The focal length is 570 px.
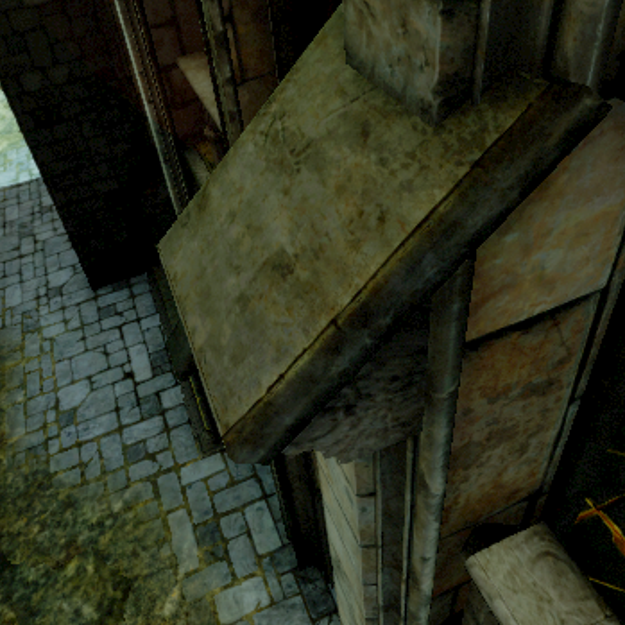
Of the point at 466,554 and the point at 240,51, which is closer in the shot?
the point at 466,554

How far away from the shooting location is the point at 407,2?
120cm

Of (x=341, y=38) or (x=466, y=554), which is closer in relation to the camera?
(x=341, y=38)

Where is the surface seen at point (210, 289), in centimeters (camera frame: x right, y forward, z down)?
(-31, 172, -8)

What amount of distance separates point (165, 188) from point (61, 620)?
780cm

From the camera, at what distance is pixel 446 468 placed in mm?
2059

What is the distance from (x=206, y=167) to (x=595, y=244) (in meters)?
5.92

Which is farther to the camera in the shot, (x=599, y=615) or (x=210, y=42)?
(x=210, y=42)

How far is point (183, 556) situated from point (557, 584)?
9.50 m

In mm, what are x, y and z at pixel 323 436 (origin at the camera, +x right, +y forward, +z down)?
(23, 1692, 331)

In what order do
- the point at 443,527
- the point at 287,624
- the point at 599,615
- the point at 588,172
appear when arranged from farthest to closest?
the point at 287,624, the point at 443,527, the point at 599,615, the point at 588,172

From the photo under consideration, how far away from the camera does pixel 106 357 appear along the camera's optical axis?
13851 mm

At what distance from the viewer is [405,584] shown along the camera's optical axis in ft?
9.47

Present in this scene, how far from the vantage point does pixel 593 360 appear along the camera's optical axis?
2.15m

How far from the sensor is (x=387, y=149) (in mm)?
1390

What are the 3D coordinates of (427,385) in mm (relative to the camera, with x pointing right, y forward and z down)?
(320, 1726, 194)

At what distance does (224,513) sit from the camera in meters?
11.2

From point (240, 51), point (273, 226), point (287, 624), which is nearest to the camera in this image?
point (273, 226)

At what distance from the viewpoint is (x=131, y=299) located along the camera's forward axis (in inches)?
595

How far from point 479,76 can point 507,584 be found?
1.98 meters

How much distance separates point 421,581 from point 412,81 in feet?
7.20

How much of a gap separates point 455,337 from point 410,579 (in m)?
1.68

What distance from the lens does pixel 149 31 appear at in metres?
6.08
